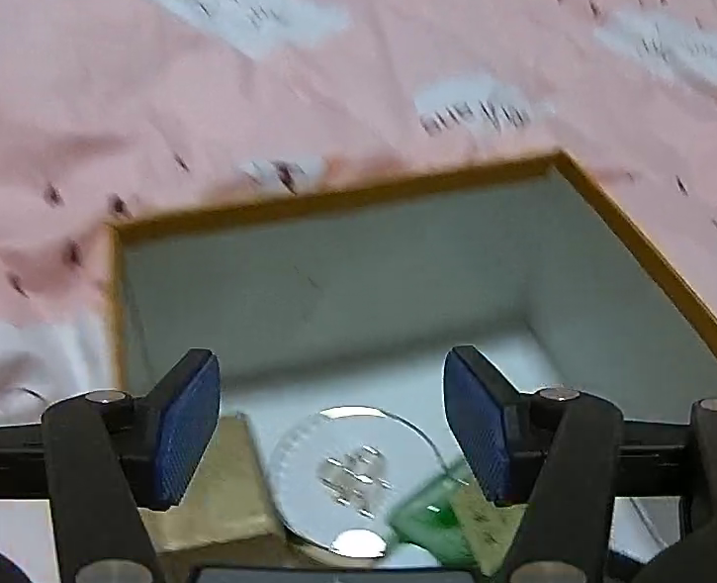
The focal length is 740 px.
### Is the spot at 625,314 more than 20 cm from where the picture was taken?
yep

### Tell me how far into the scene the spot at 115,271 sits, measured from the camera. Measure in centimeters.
approximately 27.7 cm

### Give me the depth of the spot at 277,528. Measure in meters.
approximately 0.266 m

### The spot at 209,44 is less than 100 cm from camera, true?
yep

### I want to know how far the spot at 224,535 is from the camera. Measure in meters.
approximately 0.258 m

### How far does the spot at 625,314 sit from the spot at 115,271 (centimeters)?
approximately 22.1 cm

